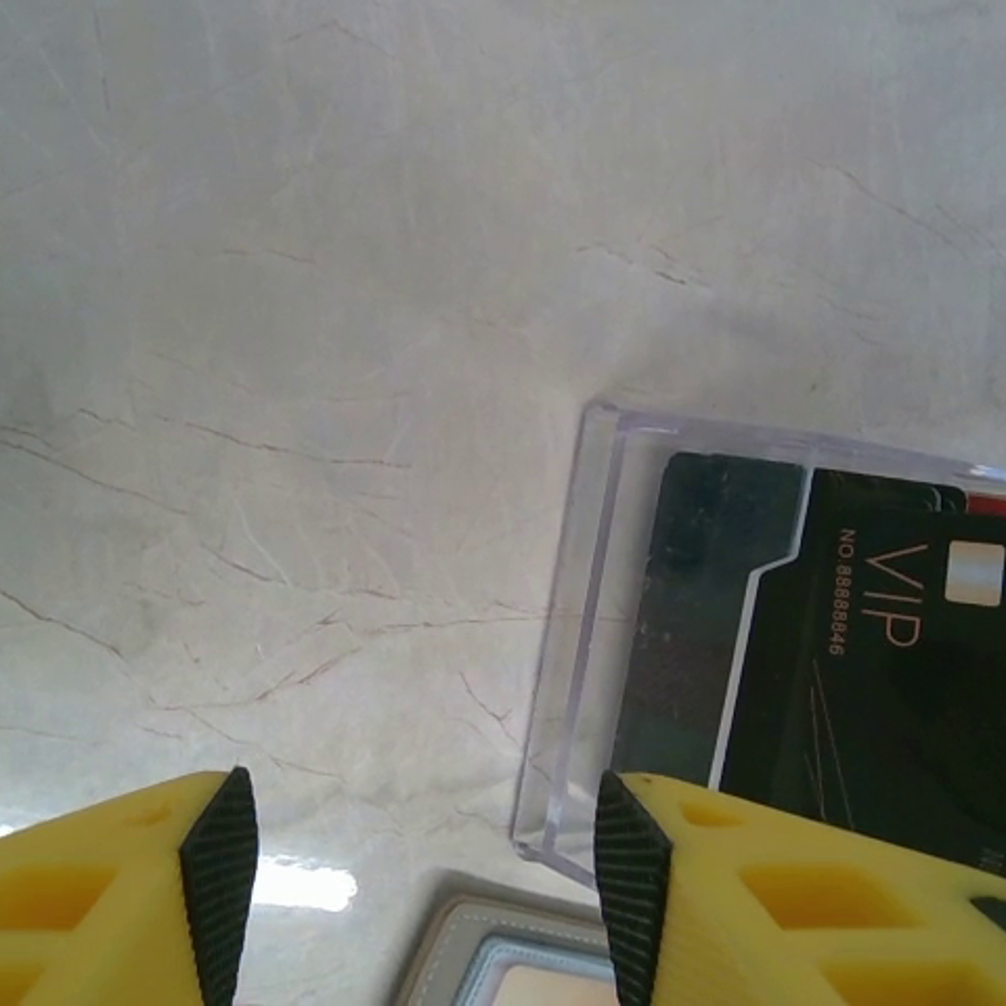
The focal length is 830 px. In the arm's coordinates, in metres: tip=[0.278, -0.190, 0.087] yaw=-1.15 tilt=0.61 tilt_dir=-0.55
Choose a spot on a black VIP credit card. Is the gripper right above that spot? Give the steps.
Black VIP credit card: pixel (919, 690)
Going straight down, the gripper lands at: (235, 654)
Error right in the image ~ 0.102 m
Error up in the image ~ -0.004 m
Image right, in the arm's axes = (cos(yaw), sin(yaw)) = (cos(-1.15), sin(-1.15)) = (0.408, -0.913)
Image up, in the arm's axes = (-sin(yaw), cos(yaw)) = (0.913, 0.408)
Move = error right * image right + error up * image up = 0.102 * (0.408, -0.913) + (-0.004) * (0.913, 0.408) = (0.038, -0.095) m
Goal = tip + move = (0.278, -0.190) + (0.038, -0.095) = (0.316, -0.285) m
Length of the move = sqrt(0.038**2 + (-0.095)**2) = 0.102 m
Lined up (within 0.02 m)? 0.102 >= 0.02, so no
